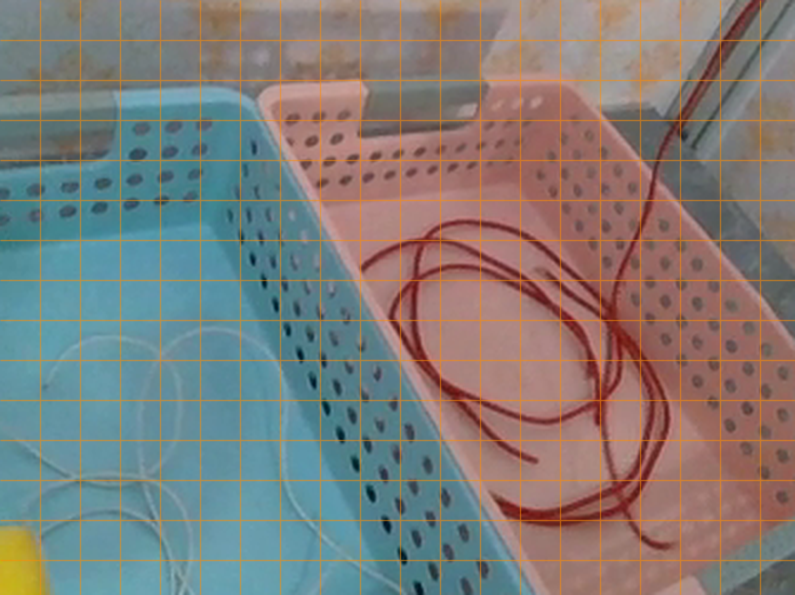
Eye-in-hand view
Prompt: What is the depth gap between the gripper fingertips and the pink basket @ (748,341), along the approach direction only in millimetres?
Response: 347mm

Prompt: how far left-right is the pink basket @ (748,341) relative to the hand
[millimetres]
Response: 131mm to the right

